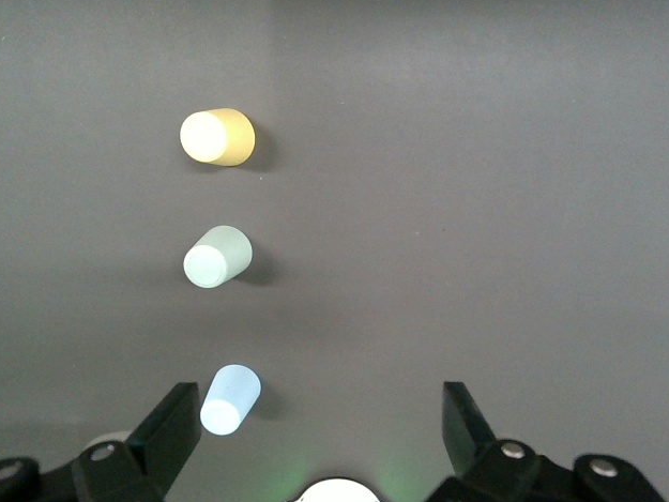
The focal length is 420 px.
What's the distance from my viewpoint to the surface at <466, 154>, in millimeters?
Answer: 551
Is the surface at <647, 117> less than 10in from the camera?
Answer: no
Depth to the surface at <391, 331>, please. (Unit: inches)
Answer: 24.5
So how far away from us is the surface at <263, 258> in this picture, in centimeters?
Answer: 60.5
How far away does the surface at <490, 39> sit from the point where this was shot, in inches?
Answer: 20.2
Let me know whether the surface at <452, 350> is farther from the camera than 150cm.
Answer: no
